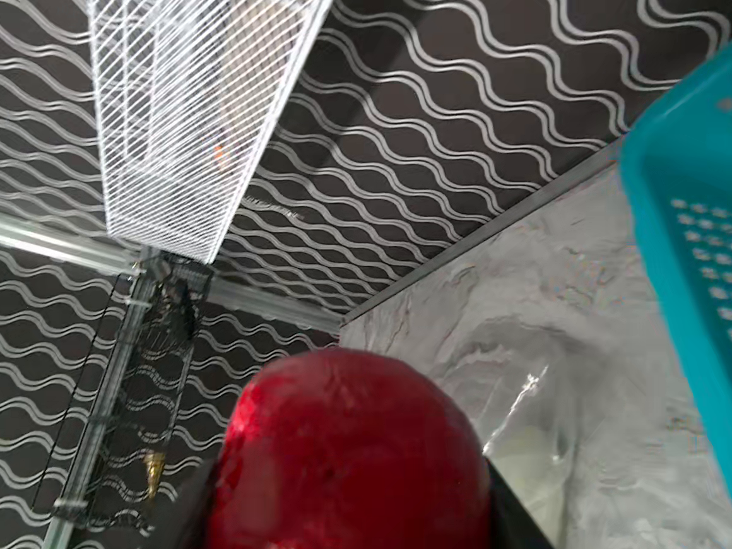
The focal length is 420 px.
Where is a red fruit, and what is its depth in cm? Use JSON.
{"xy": [348, 520], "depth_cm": 6.2}
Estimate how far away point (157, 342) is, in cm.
77.3
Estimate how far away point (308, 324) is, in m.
0.917
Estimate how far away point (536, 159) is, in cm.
46.0
